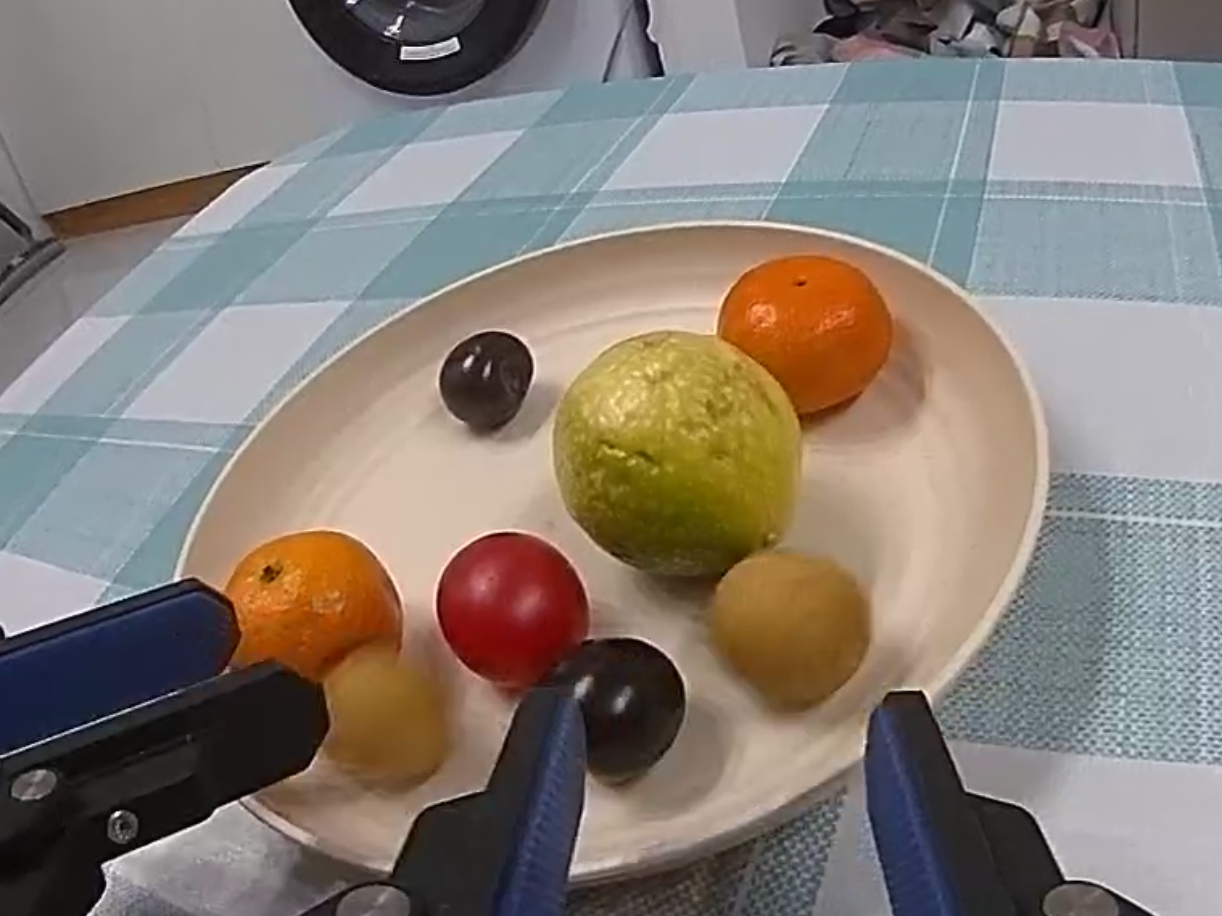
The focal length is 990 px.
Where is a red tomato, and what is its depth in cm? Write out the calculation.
Pixel: (511, 601)
Edge pixels: (455, 655), (563, 555)
Size in the image = sqrt((563 - 455)**2 + (655 - 555)**2) = 147 px
Physical size ~ 2.8 cm
Distance from the camera = focal length * physical size / size in the image = 990 * 2.8 / 147 = 18.9 cm
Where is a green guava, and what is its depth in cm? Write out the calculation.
Pixel: (672, 440)
Edge pixels: (554, 453), (800, 453)
Size in the image = 800 - 554 = 246 px
Physical size ~ 4.6 cm
Distance from the camera = focal length * physical size / size in the image = 990 * 4.6 / 246 = 18.5 cm
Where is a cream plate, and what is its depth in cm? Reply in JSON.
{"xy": [921, 483], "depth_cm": 21.0}
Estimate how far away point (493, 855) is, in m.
0.09
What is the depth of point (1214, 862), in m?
0.14
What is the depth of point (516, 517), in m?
0.23
